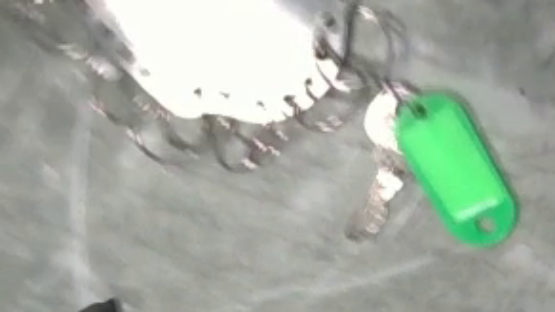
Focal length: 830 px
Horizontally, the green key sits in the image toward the right.
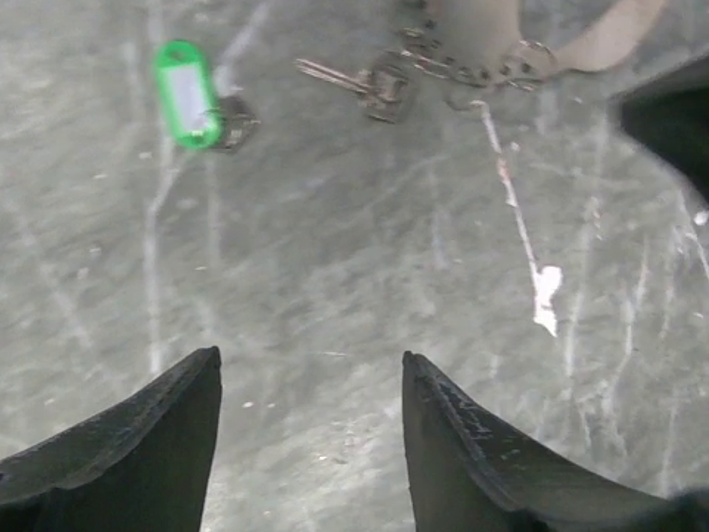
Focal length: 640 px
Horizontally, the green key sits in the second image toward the left.
